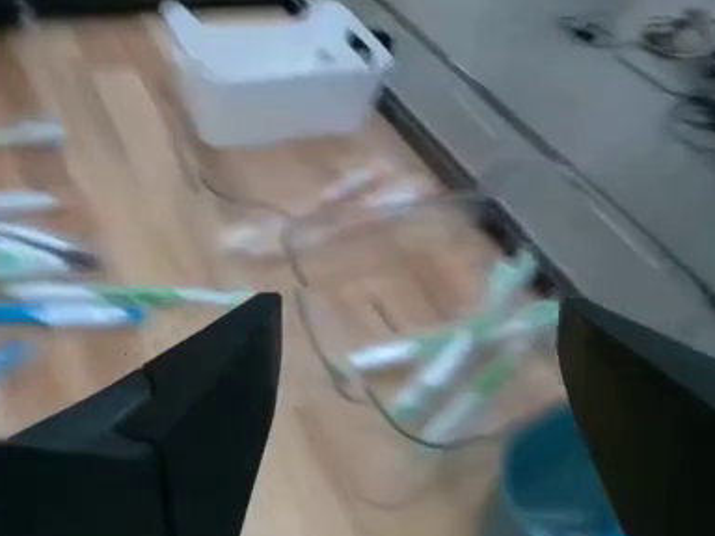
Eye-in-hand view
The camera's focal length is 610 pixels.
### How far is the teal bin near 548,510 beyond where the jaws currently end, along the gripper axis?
I'd say 20.0 cm.

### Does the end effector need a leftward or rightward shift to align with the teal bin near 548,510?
Right, no doubt.

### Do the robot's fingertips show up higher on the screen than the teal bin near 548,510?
Yes.

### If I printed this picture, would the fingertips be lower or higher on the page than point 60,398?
In the picture, the fingertips appear higher than point 60,398.

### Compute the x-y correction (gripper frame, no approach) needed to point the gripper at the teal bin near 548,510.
It's 10.6 cm to the right and 25.7 cm down.

